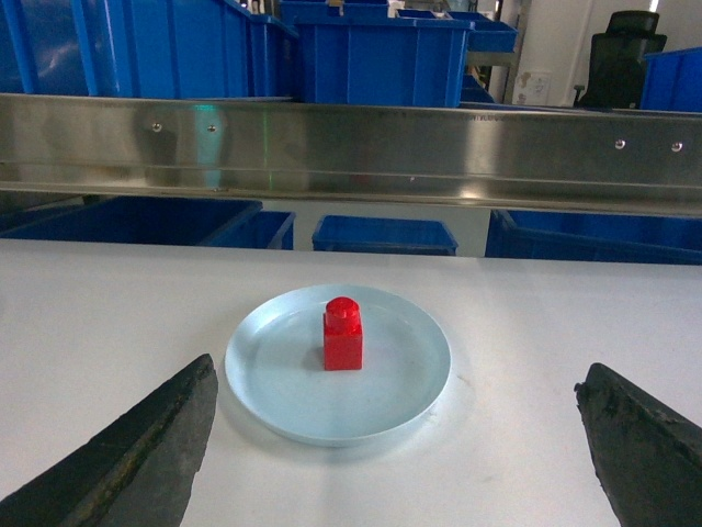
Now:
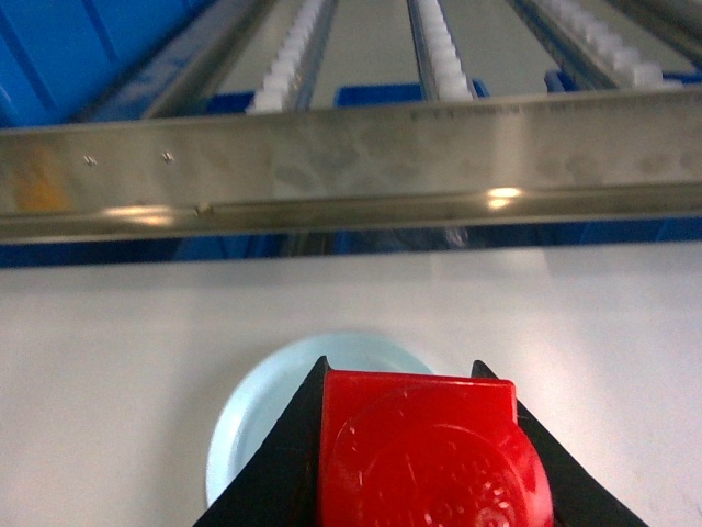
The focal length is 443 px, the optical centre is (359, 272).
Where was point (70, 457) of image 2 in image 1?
[72, 344]
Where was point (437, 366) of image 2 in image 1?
[390, 309]
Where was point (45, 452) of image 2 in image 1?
[50, 341]
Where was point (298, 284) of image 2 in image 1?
[283, 263]
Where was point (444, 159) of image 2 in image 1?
[399, 146]
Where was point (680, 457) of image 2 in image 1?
[576, 365]
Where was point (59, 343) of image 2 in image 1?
[76, 282]
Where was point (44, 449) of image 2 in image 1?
[50, 339]
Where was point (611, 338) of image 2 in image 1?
[526, 303]
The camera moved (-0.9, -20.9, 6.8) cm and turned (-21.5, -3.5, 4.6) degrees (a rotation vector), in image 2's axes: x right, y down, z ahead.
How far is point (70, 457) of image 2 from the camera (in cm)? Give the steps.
Match in image 1: (72, 344)
Lens distortion: small
Corrected for the turn = (72, 344) rotated by (21.5, 3.5, -4.6) degrees = (109, 198)
Shift in y = 198 - 457 = -259 px
Pixels from centre = 198 - 272 = -74 px
Depth = (focal length × move down - pixels from centre × move ahead) / shift = (443 × (-20.9) - (-74) × 6.8) / (-259) = (-9258.7 - (-503.2)) / (-259) = -8755.5 / (-259) = 33.8 cm
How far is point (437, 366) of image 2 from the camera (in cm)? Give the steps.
Match in image 1: (390, 309)
Lens distortion: small
Corrected for the turn = (390, 309) rotated by (21.5, 3.5, -4.6) degrees = (416, 135)
Shift in y = 135 - 366 = -231 px
Pixels from centre = 135 - 272 = -137 px
Depth = (focal length × move down - pixels from centre × move ahead) / shift = (443 × (-20.9) - (-137) × 6.8) / (-231) = (-9258.7 - (-931.6)) / (-231) = -8327.1 / (-231) = 36.0 cm
